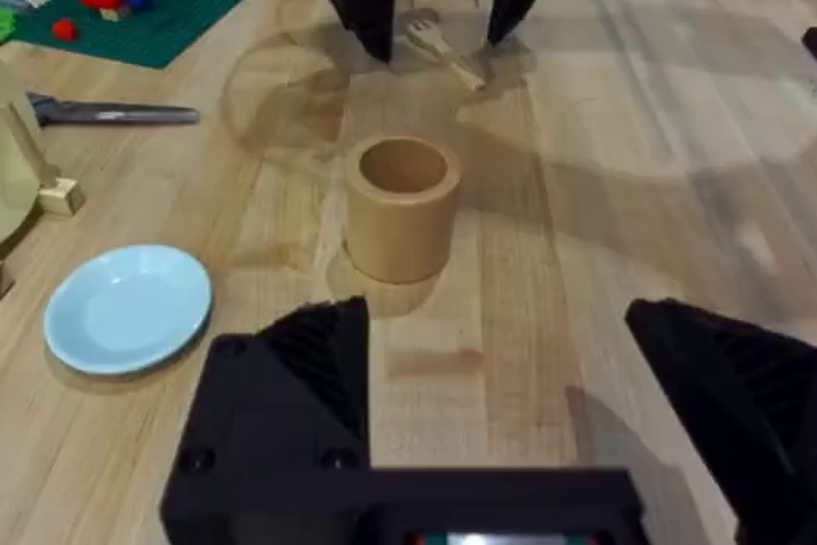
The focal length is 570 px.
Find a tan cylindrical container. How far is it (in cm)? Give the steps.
Location: (403, 172)
Opposite edges: (403, 136), (403, 281)
Size in the image = 281 - 136 = 145 px
True size ~ 7.6 cm
Depth = focal length * true size / size in the image = 570 * 7.6 / 145 = 29.9 cm
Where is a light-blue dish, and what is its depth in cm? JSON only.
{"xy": [127, 311], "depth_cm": 28.4}
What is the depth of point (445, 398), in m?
0.258
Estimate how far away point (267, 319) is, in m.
0.286
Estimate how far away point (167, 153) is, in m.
0.376
